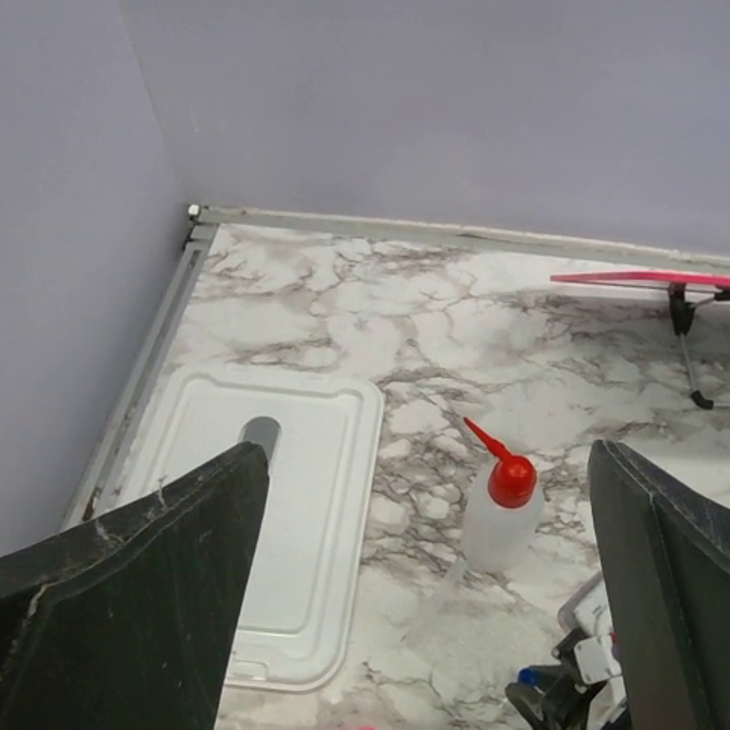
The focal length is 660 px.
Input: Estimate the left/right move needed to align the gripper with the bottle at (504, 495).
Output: Right by 37 mm
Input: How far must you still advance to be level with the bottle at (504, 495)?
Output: Around 157 mm
